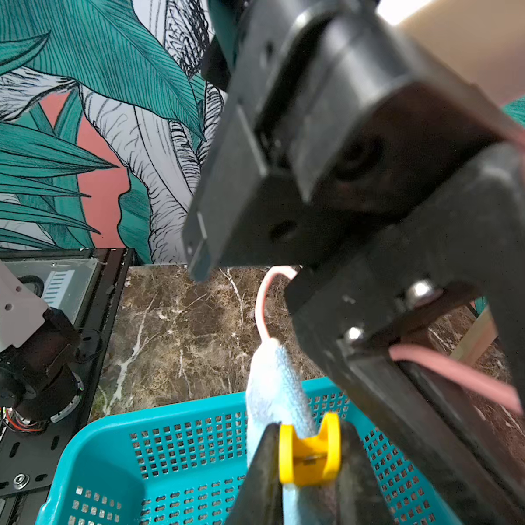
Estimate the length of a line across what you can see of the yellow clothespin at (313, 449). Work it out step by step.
True span ≈ 1.7 cm
Edges: (278, 450), (341, 449)
Span in the image = √((341 − 278)² + (450 − 449)²) = 63 px
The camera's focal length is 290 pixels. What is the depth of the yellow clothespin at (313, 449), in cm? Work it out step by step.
Depth = focal length × true span ÷ span in the image = 290 × 1.7 ÷ 63 = 7.8 cm
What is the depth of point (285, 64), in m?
0.042
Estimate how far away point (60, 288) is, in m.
0.528
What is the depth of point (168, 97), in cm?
47.4
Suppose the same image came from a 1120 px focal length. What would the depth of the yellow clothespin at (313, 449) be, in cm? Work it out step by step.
Depth = focal length × true span ÷ span in the image = 1120 × 1.7 ÷ 63 = 30.2 cm
